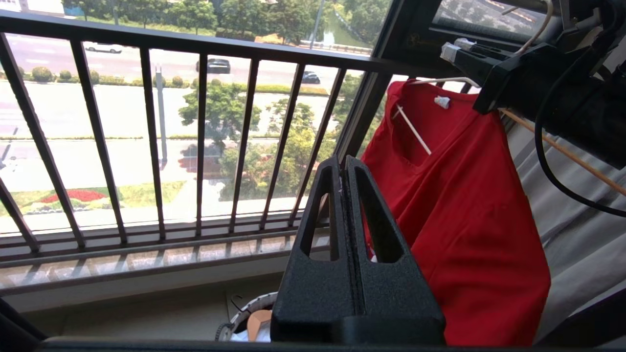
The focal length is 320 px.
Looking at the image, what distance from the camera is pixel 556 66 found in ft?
1.023

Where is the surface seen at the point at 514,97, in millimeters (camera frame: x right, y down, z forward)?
(212, -89, 335)

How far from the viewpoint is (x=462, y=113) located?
1.466 ft

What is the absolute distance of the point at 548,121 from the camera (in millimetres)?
314

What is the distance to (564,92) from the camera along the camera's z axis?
299 millimetres

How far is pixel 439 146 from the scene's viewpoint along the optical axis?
1.548 feet

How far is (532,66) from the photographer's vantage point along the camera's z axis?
1.053 ft

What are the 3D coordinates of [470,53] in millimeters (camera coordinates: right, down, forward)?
(176, -144, 356)

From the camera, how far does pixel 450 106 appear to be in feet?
1.503

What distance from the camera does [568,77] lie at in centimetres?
29.7

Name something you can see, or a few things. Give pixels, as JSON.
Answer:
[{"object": "red T-shirt", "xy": [458, 206]}, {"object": "thin wire hanger", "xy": [413, 129]}]
